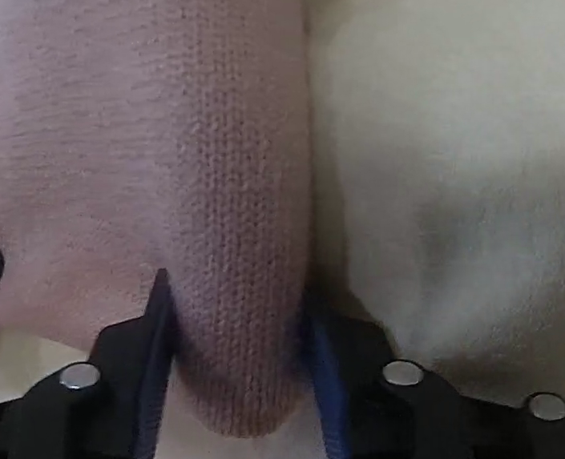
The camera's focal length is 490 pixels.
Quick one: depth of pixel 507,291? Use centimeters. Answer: approximately 9.7 centimeters
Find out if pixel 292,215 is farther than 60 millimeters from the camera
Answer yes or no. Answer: yes
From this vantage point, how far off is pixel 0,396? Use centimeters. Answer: approximately 23.0 centimeters
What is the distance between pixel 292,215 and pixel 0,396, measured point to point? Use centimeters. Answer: approximately 22.0 centimeters
